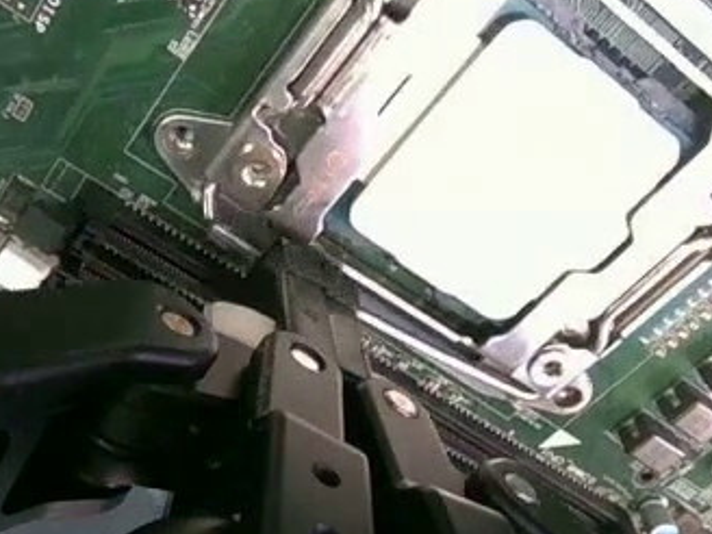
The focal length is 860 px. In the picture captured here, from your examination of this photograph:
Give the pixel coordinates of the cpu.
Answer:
[522,155]

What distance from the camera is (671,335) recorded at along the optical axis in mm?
178

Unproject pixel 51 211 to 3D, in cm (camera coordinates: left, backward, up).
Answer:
(4.9, -13.5, 0.9)

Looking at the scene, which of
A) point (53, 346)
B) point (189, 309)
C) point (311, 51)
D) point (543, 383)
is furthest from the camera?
point (543, 383)

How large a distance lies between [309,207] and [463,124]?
0.093 ft

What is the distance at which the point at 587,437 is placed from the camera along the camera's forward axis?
0.625 ft

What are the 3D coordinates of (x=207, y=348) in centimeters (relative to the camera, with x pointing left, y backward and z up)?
(2.0, -11.2, -1.1)

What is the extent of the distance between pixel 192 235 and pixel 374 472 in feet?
0.213

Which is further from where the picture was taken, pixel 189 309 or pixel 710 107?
pixel 710 107

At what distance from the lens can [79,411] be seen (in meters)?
0.102

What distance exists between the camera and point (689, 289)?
17.3 cm

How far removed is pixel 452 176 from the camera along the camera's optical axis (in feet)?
0.484

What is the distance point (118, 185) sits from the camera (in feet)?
0.497

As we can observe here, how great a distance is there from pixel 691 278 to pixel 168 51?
0.101 m

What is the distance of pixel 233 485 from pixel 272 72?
72 millimetres

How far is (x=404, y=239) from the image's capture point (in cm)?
15.3

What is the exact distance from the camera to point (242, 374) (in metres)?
0.120
